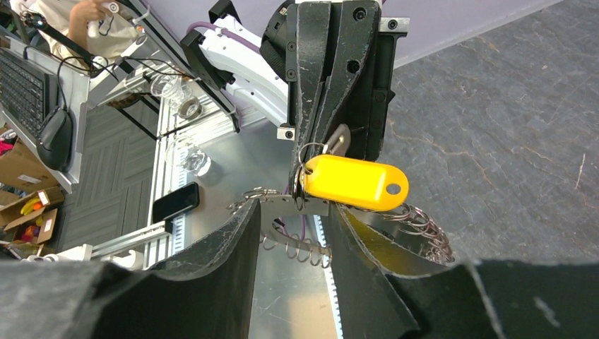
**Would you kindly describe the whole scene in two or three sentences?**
A wrist or hand-held camera looks past two dark gripper fingers at a tilted workspace, where a yellow key tag hangs near a black mechanical gripper. A white robot arm, a dark phone and some clear items are around the grey work surface. In the background there are a keyboard and mouse on a desk, cardboard boxes on the floor and part of a person at the top left.

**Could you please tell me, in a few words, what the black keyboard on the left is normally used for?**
Typing on a computer

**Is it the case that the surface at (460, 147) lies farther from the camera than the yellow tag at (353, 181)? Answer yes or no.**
Yes

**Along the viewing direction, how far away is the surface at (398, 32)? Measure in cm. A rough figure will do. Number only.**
19

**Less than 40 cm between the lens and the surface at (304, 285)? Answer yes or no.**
No

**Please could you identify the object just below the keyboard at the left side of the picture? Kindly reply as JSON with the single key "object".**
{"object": "computer mouse"}

